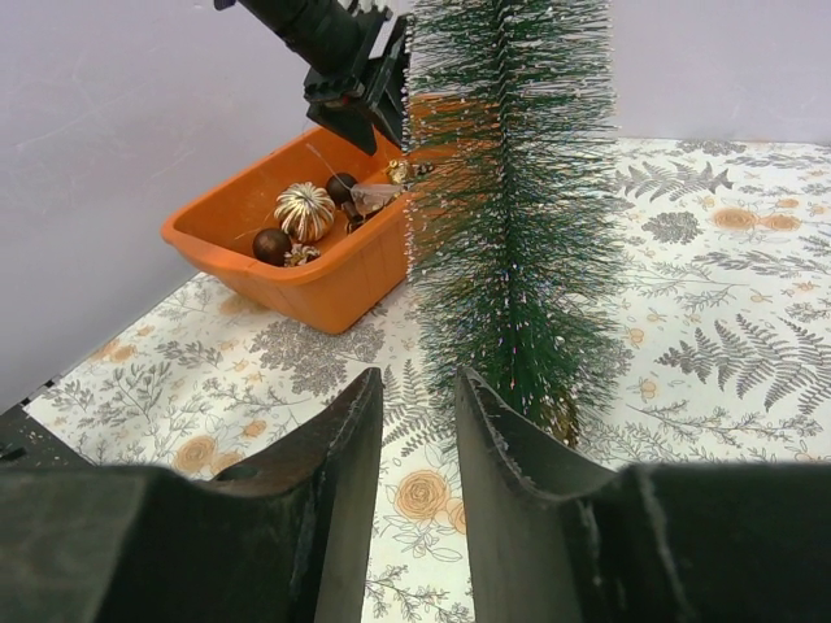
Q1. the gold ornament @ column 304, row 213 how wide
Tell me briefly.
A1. Something like 0.073 metres.

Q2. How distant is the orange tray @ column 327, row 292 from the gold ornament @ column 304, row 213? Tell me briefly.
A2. ~0.202 metres

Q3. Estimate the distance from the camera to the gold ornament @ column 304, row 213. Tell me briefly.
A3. 0.623 metres, roughly.

